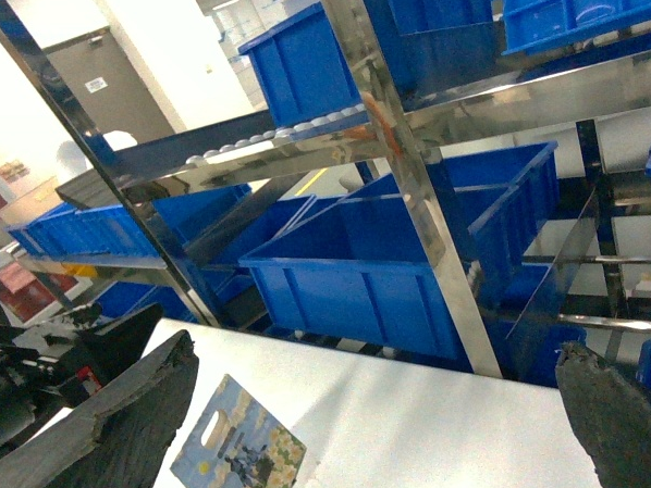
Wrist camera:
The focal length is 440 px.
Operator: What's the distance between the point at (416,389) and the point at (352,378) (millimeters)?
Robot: 110 millimetres
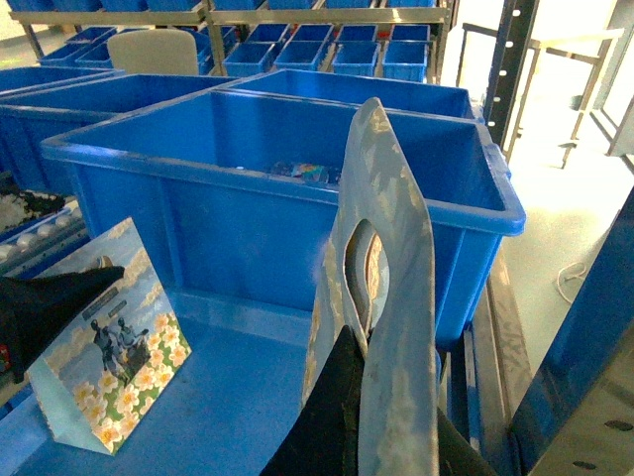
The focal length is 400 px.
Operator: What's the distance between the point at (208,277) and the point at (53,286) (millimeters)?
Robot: 186 millimetres
